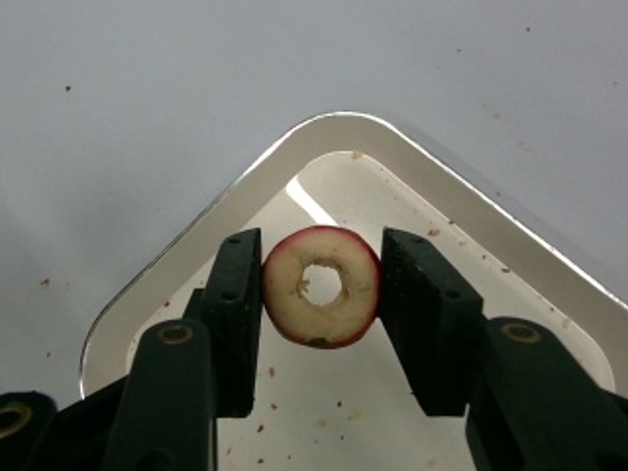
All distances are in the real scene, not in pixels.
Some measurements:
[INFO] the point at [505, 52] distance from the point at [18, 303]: 236 mm.
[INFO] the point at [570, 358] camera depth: 63 mm.
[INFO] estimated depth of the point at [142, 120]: 198 mm.
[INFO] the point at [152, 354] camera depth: 61 mm.
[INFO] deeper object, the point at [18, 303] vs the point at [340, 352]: The point at [18, 303].
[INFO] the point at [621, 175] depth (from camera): 160 mm.
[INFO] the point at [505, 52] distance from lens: 179 mm.
